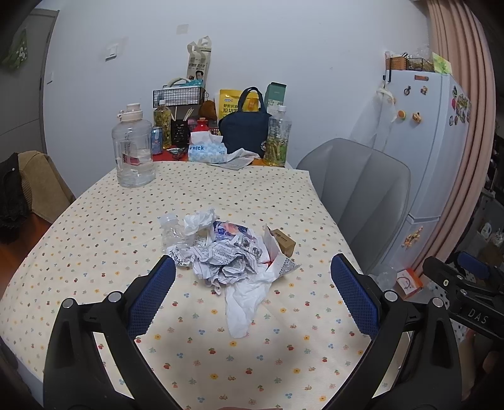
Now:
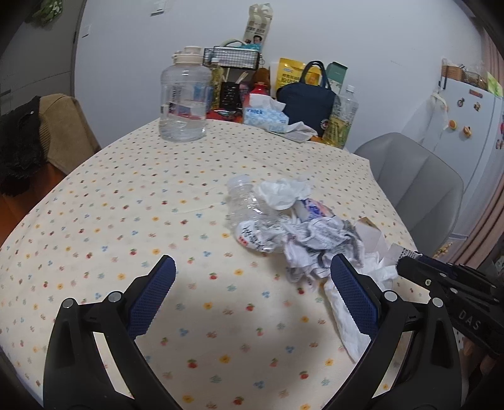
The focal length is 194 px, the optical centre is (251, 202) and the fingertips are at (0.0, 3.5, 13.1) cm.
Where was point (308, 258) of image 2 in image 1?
[210, 272]
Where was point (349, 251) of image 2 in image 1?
[242, 264]
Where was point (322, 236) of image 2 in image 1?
[219, 255]
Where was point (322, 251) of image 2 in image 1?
[222, 266]
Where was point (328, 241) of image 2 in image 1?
[224, 258]
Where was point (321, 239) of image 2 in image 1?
[218, 257]
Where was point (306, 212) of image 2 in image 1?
[214, 234]
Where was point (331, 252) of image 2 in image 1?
[228, 266]
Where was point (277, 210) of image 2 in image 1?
[189, 236]
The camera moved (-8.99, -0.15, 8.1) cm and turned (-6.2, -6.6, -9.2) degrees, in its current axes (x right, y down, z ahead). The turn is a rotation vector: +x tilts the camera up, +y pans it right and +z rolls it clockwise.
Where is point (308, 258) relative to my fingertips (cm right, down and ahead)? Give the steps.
Match in image 1: (210, 272)
Lens distortion: too large to triangulate
Estimated depth ≈ 15.1 cm
Right of the camera ≈ 4.7 cm
Down from the camera ≈ 4.7 cm
Offset = (right, down, depth) − fingertips = (4.7, 4.7, 15.1) − (0.0, 3.5, 13.1) = (4.7, 1.2, 2.0) cm
Between the fingers? no
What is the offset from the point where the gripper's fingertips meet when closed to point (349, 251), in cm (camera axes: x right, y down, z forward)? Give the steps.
Match in image 1: (242, 264)
Lens distortion: too large to triangulate
Estimated depth ≈ 16.2 cm
Right of the camera ≈ 9.2 cm
Down from the camera ≈ 4.6 cm
Offset = (right, down, depth) − fingertips = (9.2, 4.6, 16.2) − (0.0, 3.5, 13.1) = (9.2, 1.1, 3.1) cm
Between the fingers? no
